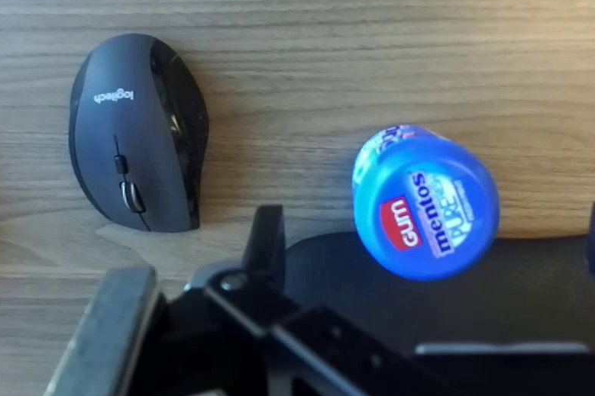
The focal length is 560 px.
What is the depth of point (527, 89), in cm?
30.1
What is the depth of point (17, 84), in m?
0.312
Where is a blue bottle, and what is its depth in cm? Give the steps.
Pixel: (425, 191)
Endpoints: (389, 269), (453, 142)
Apparent size = sqrt((453 - 389)**2 + (269 - 142)**2) = 142 px
Physical size ~ 5.4 cm
Depth = focal length * physical size / apparent size = 560 * 5.4 / 142 = 21.3 cm
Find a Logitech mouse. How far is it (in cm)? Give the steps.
Pixel: (140, 119)
Endpoints: (128, 227), (147, 35)
Apparent size = sqrt((147 - 128)**2 + (227 - 35)**2) = 193 px
Physical size ~ 10.3 cm
Depth = focal length * physical size / apparent size = 560 * 10.3 / 193 = 29.9 cm
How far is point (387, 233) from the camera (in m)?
0.209
